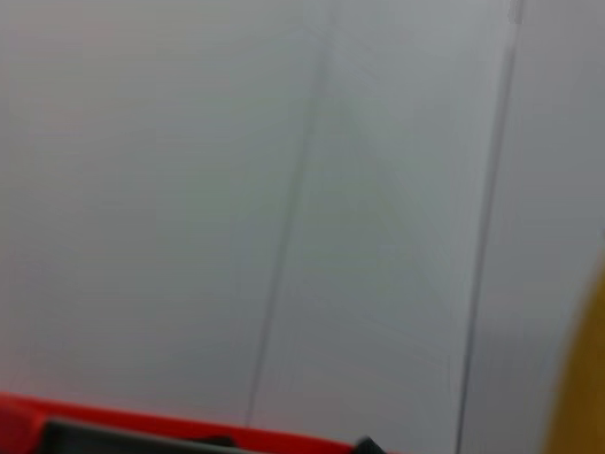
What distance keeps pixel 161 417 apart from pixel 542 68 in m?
0.752

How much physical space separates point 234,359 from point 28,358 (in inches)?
7.66

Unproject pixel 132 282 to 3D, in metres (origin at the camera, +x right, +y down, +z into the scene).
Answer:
(-0.133, 0.043, 0.547)

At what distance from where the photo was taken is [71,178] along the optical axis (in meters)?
0.512

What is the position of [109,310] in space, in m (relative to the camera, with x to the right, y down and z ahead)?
(-0.146, 0.064, 0.529)

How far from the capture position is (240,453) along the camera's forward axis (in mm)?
292

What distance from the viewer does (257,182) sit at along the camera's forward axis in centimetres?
66.2

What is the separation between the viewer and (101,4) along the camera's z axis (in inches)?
21.07

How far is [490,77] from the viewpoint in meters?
1.034

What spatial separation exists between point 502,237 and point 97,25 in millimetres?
625

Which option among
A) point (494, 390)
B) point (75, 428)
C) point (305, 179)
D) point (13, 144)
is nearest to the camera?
point (75, 428)

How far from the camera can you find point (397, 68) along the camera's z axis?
2.803 feet

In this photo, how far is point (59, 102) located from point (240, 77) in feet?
0.630

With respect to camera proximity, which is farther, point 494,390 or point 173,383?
point 494,390

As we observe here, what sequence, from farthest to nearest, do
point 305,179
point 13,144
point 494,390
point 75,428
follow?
1. point 494,390
2. point 305,179
3. point 13,144
4. point 75,428

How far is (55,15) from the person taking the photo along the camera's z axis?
1.659 ft

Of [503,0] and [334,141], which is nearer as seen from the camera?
[334,141]

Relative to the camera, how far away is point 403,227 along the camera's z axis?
842 millimetres

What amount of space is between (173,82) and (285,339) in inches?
10.32

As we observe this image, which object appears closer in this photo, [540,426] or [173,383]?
[173,383]

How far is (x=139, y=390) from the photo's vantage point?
21.38 inches

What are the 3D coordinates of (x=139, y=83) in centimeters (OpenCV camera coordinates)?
(-13.0, -11.5, 56.1)

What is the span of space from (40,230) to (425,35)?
0.591 metres
